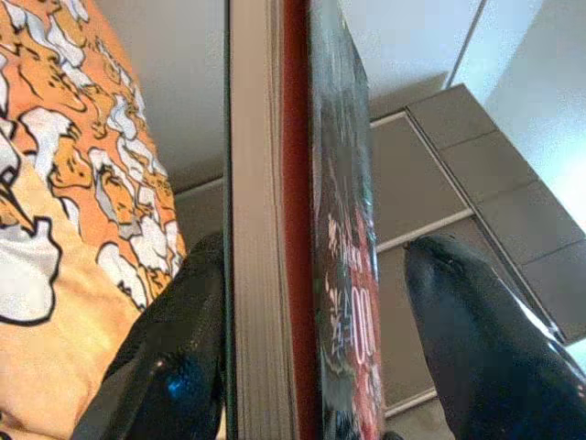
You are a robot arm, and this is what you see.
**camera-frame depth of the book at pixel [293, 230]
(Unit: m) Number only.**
0.083

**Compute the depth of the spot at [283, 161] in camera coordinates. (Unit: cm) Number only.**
8.3

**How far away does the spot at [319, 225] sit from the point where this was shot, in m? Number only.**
0.091

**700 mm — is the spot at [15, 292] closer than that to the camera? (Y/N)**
Y

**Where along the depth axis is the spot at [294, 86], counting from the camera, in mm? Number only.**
93

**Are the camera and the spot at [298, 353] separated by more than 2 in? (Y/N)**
Y

